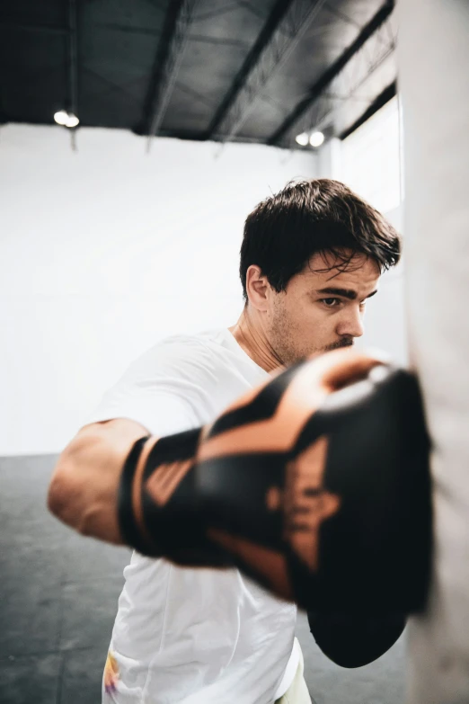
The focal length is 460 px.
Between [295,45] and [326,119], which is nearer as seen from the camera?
[295,45]

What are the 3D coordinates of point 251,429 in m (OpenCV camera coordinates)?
(0.01, 0.05, 0.30)

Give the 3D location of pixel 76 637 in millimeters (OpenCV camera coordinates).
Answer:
(-685, 1237, 1994)

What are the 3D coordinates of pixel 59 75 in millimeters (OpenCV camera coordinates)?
(-1803, -2845, 4734)

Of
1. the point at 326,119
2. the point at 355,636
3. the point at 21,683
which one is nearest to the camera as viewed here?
the point at 355,636

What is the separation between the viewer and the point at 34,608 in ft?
7.20

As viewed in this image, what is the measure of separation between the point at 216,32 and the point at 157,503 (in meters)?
4.87

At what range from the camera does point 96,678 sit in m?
1.76

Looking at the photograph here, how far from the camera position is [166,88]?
15.1 ft

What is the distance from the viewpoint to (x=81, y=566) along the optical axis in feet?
8.65

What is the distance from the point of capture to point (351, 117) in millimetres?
5777

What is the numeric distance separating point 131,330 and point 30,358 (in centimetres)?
123

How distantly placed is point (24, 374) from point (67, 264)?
1.43 meters

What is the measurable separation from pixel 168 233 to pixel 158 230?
0.13 meters

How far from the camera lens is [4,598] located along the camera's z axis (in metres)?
2.27

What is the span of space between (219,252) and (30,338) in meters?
2.61

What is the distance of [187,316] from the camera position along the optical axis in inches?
234

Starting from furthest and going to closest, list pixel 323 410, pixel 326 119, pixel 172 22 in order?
pixel 326 119 → pixel 172 22 → pixel 323 410

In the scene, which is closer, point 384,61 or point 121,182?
point 384,61

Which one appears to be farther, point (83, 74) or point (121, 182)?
point (121, 182)

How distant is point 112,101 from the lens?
17.4 ft

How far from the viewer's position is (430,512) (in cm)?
27

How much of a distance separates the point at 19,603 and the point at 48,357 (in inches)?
146
